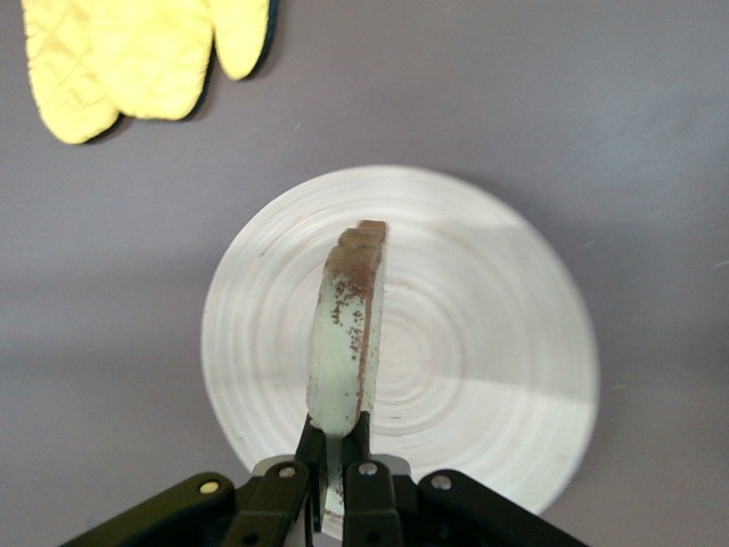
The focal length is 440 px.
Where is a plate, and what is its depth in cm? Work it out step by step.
Pixel: (486, 376)
Endpoints: (206, 299), (596, 358)
Size in the image = sqrt((596 - 206)^2 + (358 - 299)^2) = 394 px
Physical size ≈ 29.5 cm
Distance = focal length * physical size / size in the image = 440 * 29.5 / 394 = 32.9 cm
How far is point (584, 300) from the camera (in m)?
0.322
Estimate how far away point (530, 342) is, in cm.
30.9
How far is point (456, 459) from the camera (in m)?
0.344
